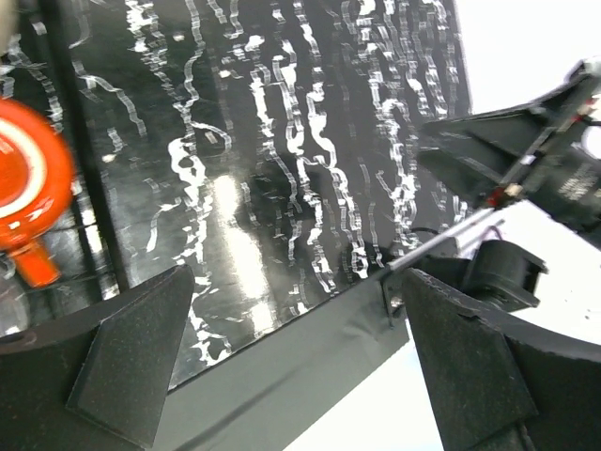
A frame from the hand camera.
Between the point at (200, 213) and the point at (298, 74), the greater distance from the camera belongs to the point at (298, 74).
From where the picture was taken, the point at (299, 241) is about 15.8 inches away.
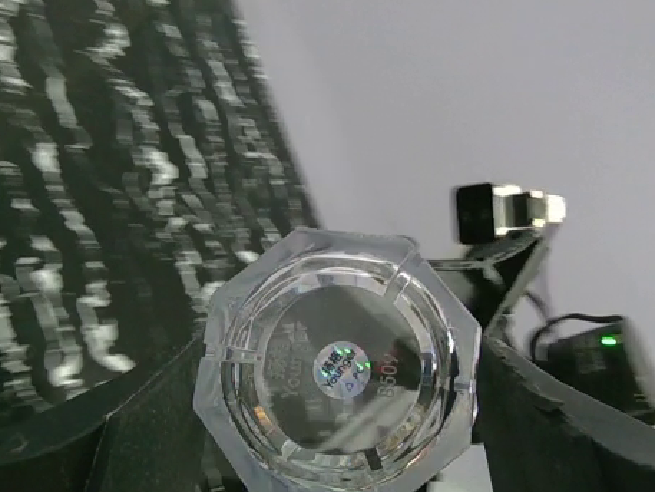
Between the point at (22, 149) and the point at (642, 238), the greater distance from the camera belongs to the point at (642, 238).
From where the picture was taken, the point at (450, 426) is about 4.9 inches away.
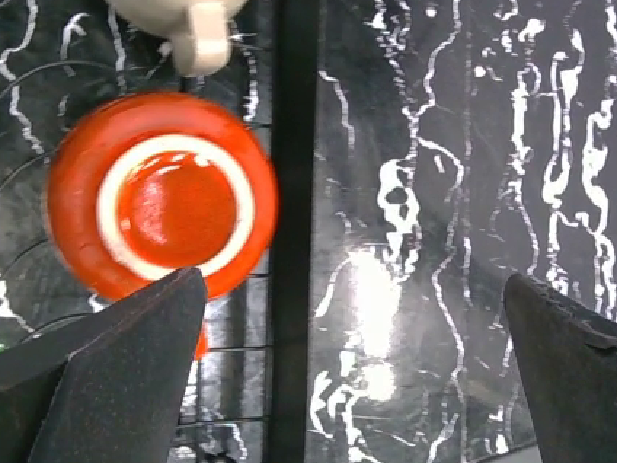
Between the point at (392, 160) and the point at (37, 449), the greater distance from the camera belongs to the point at (392, 160).
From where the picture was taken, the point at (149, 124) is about 7.6 inches away.
